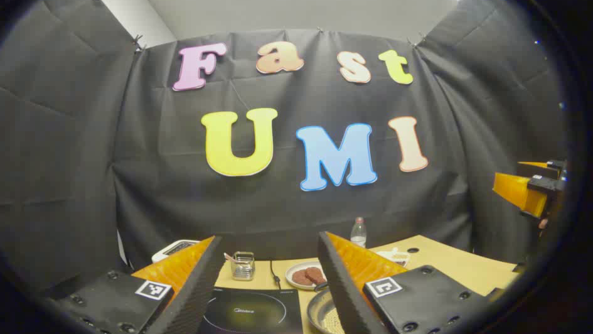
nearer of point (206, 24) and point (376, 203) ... point (376, 203)
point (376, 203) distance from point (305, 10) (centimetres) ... 242
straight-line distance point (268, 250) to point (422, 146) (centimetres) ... 102
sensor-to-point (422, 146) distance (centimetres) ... 99
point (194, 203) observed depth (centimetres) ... 81
